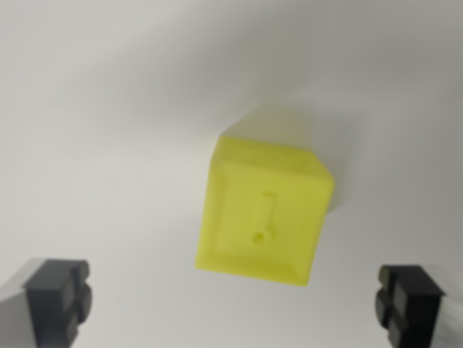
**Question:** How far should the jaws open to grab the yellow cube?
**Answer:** approx. 53 mm

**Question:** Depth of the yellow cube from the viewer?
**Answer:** approx. 158 mm

